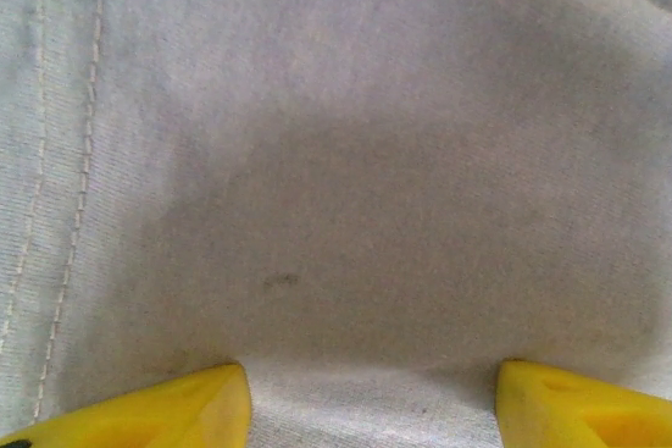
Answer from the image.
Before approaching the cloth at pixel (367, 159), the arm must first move 0.1 cm to the left and 4.2 cm up.
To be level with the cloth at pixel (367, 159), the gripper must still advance 1.3 cm.
